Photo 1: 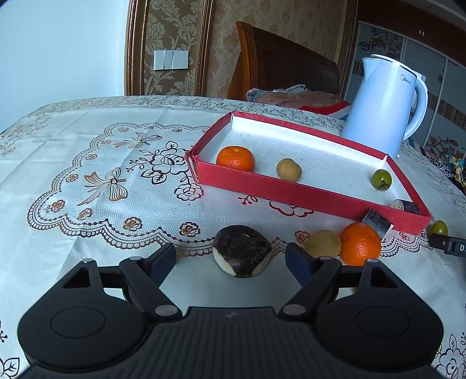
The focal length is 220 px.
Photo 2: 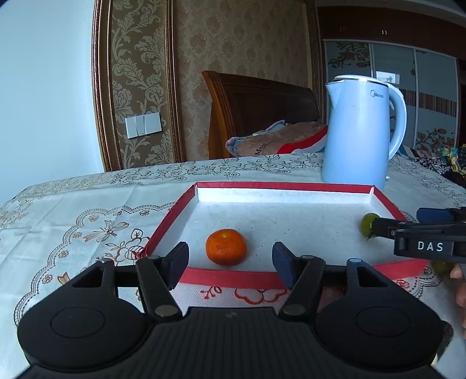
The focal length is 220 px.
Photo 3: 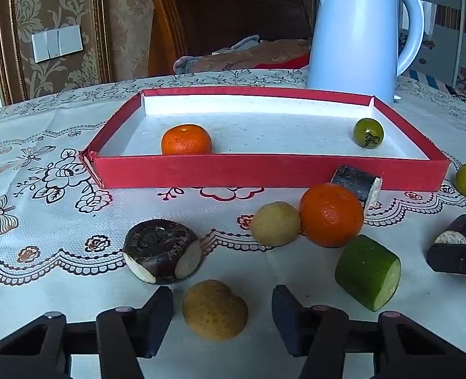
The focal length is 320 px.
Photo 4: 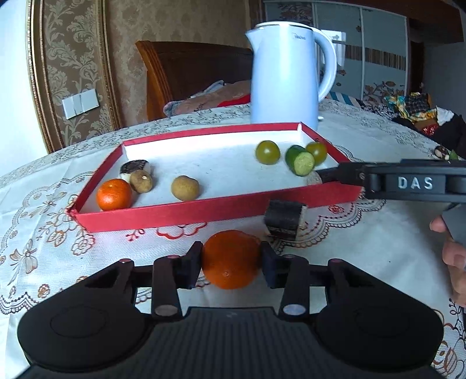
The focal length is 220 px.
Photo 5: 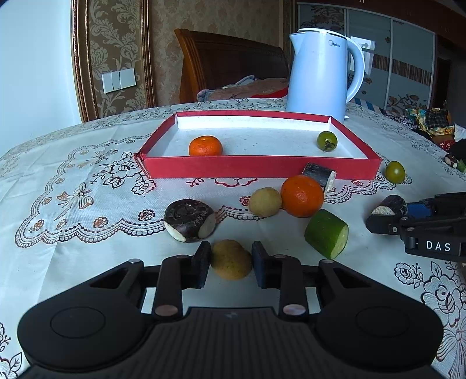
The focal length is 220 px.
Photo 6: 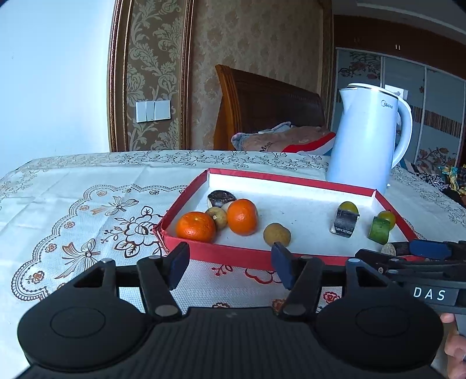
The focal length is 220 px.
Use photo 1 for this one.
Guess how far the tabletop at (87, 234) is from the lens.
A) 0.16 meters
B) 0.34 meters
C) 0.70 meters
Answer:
A) 0.16 meters
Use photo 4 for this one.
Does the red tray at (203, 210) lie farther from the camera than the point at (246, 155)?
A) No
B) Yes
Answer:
A) No
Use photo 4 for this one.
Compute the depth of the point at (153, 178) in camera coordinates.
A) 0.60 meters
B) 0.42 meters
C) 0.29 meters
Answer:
C) 0.29 meters
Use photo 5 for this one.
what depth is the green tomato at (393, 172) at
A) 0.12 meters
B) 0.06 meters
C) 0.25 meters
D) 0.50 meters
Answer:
C) 0.25 meters
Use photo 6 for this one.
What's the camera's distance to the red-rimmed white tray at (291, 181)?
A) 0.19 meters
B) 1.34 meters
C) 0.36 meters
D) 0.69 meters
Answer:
C) 0.36 meters
